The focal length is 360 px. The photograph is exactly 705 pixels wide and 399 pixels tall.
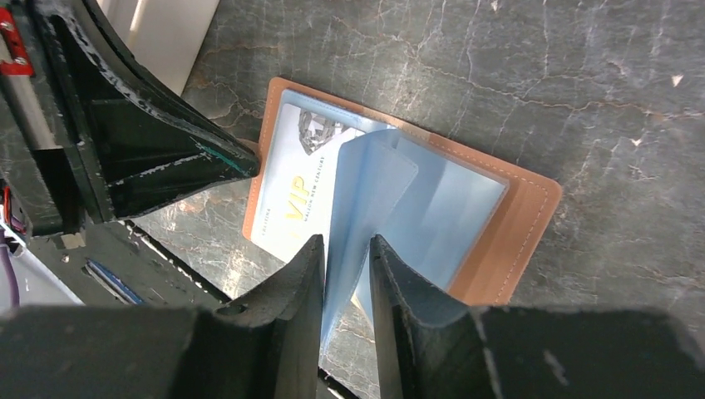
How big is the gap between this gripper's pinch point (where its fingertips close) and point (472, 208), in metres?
0.061

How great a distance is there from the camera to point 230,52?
0.218 m

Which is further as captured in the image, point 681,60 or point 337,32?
point 337,32

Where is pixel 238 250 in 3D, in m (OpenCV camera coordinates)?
(-0.077, 0.034, 0.247)

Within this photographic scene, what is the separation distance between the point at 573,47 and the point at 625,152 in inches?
1.81

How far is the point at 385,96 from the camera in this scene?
0.179m

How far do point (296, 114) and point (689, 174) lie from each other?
171 millimetres

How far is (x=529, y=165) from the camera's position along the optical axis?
15.6 cm

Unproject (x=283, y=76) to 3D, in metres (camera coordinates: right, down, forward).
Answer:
(-0.038, -0.071, 0.204)

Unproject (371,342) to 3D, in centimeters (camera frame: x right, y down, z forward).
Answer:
(1.2, 8.3, 21.0)

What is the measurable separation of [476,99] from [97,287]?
0.360 metres

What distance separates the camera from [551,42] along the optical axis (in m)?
0.144

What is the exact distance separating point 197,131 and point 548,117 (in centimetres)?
15.8

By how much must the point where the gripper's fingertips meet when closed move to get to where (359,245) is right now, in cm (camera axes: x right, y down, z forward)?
(0.6, 0.3, 1.0)

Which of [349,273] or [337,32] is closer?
[349,273]

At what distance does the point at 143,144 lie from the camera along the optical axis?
16.6 cm

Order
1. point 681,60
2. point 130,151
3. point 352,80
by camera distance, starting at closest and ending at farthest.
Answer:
point 681,60
point 130,151
point 352,80

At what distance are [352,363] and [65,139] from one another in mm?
185

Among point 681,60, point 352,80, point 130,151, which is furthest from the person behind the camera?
point 352,80

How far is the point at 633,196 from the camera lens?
14.1 cm

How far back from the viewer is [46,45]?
115mm

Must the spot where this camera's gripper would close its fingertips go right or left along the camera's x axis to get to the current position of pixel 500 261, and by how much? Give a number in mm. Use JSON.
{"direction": "right", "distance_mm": 71}

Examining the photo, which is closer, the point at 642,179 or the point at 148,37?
the point at 642,179

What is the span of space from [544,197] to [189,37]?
8.42 inches

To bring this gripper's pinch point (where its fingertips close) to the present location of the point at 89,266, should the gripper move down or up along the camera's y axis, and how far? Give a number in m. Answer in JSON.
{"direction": "down", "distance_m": 0.045}

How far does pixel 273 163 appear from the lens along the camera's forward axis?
0.680 feet

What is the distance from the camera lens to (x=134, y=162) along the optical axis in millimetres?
169
